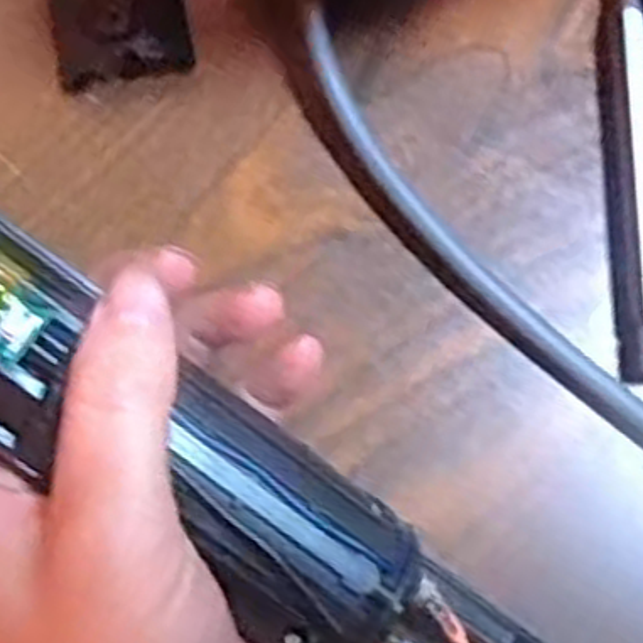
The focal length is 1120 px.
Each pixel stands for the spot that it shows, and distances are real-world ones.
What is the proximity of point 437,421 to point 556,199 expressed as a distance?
62 mm

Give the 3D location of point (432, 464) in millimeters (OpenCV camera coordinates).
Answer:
(25, 32, 257)

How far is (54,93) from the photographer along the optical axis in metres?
0.280

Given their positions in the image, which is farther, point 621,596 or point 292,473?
point 621,596

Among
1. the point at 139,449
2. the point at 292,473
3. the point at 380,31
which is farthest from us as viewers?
the point at 380,31

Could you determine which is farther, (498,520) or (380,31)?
(380,31)

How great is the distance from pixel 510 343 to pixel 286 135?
75mm

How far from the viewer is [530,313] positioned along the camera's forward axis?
260 mm

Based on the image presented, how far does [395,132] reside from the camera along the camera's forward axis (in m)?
0.276

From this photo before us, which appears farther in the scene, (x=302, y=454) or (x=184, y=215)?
(x=184, y=215)

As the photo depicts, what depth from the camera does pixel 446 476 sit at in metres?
0.257

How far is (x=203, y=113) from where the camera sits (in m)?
0.279

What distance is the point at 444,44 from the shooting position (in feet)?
0.929

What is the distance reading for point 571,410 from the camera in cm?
26.0

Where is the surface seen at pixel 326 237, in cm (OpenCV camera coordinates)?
(0.1, -2.0, 27.0)

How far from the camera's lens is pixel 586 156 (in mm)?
274

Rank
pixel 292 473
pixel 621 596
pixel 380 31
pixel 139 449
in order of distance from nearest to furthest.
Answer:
1. pixel 139 449
2. pixel 292 473
3. pixel 621 596
4. pixel 380 31

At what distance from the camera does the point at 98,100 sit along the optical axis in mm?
280

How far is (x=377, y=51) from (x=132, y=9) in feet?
0.203

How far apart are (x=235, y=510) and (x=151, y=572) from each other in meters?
0.022

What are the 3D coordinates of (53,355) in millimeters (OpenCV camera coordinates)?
(-48, 6, 204)

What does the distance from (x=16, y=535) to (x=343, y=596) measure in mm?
59

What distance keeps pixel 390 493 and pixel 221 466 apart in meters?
0.060
